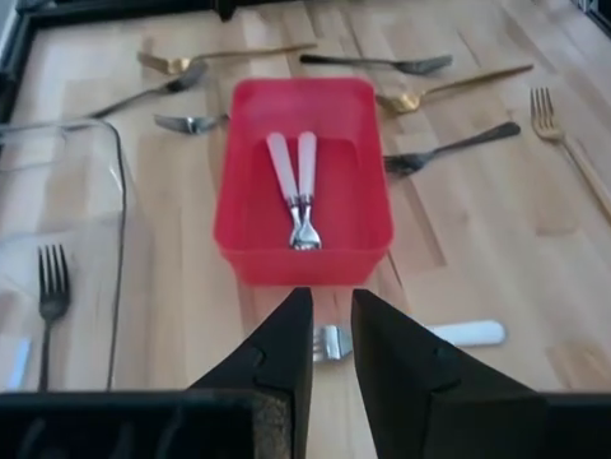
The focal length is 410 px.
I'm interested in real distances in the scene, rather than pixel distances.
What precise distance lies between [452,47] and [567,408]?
564 mm

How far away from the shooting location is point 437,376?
0.204ft

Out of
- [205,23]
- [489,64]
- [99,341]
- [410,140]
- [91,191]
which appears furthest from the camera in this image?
[205,23]

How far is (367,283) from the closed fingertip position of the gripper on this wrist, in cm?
23.5

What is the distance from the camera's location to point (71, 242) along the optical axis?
35.8 centimetres

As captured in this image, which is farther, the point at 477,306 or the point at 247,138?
the point at 247,138

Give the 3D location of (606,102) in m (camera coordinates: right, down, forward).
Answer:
(0.334, -0.141, 0.463)

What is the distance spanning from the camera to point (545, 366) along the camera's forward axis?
0.30 m

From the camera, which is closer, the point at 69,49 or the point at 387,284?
the point at 387,284

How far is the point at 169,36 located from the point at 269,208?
0.31 meters

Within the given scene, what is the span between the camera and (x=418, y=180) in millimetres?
399

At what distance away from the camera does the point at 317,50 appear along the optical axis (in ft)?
1.69

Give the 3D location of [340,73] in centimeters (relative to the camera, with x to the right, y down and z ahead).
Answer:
(4.1, -18.4, 49.0)

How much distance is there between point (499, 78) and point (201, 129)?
347 millimetres

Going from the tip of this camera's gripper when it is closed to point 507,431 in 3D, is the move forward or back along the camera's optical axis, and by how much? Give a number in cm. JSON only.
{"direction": "back", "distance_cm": 6.7}

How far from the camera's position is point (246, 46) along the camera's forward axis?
51.8cm

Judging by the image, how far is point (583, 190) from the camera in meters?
0.39

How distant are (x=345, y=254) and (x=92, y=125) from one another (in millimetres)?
329

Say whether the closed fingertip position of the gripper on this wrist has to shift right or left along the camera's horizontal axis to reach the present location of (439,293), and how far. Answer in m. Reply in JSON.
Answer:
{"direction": "right", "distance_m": 0.101}

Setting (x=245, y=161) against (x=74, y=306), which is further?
(x=245, y=161)

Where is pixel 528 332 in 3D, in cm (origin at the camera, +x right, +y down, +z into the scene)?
(17.0, 7.8, 31.6)

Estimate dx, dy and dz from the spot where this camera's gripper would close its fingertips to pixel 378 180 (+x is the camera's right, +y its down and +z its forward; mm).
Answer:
(50, -58, 216)

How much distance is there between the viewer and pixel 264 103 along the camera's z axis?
0.40 meters

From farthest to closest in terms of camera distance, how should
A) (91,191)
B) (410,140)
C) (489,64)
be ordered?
(489,64) → (410,140) → (91,191)

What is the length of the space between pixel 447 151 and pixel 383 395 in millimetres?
381

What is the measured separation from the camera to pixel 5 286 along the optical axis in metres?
0.33

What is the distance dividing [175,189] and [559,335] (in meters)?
0.35
